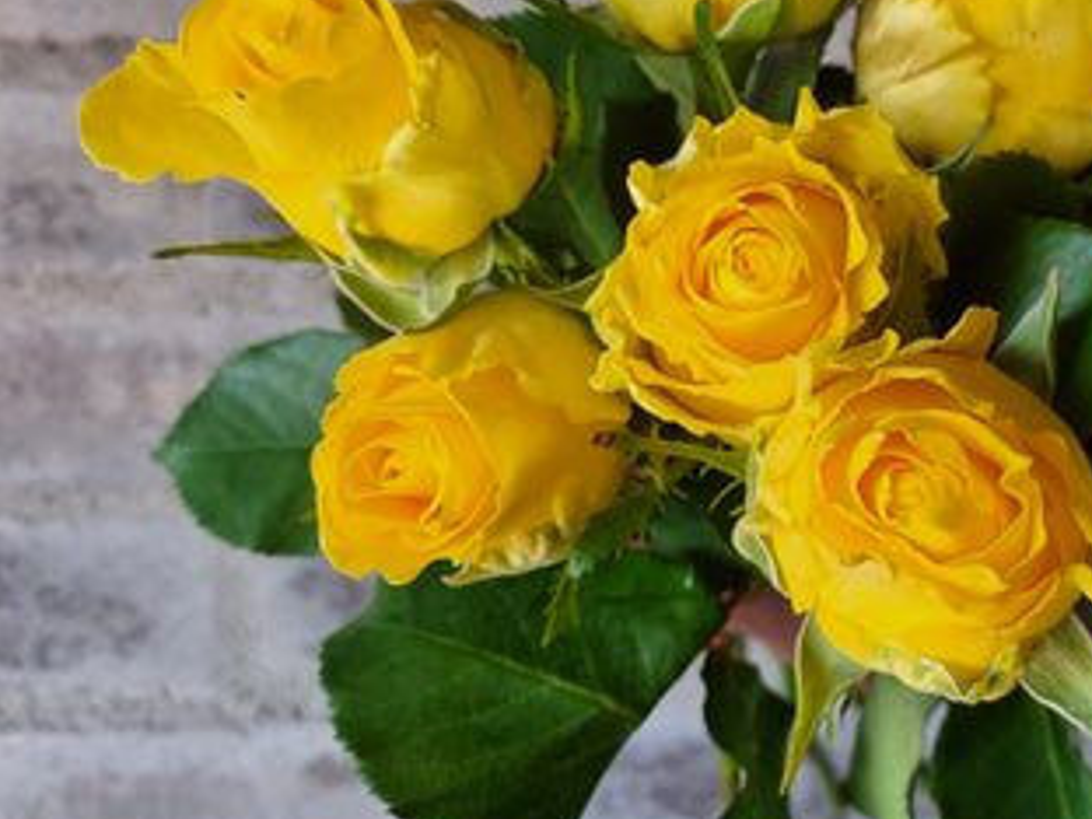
Depth reading at the yellow rose @ (334, 106)? approximately 12.0 inches
As seen in the photo, which lies farther from the camera: the surface at (218, 502) or the surface at (705, 390)? the surface at (218, 502)
closest to cam between the surface at (75, 365) and the green leaf @ (509, 694)? the green leaf @ (509, 694)
What's the camera's distance to the surface at (50, 635)? approximately 20.7 inches
